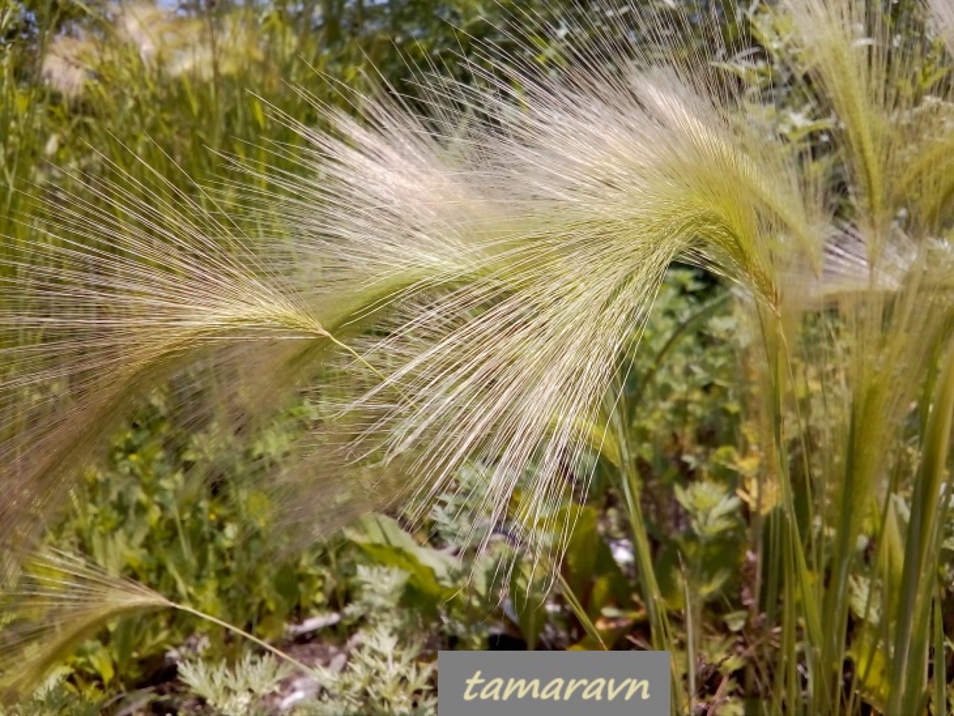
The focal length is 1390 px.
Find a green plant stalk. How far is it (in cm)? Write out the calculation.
Position in the image: (791, 544)
Opposite edges: (763, 309), (814, 712)
Span in pixels = sqrt((814 - 763)**2 + (712 - 309)**2) = 406 px
Physical span ~ 11.0 cm
Depth = focal length * physical span / span in pixels = 1390 * 11.0 / 406 = 37.7 cm
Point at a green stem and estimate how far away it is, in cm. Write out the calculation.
Position in the image: (246, 636)
Opposite edges: (170, 602), (314, 670)
Span in pixels = sqrt((314 - 170)**2 + (670 - 602)**2) = 159 px
Physical span ~ 4.8 cm
Depth = focal length * physical span / span in pixels = 1390 * 4.8 / 159 = 42.0 cm
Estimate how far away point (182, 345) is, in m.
0.339
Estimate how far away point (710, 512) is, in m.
0.461
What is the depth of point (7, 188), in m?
0.477
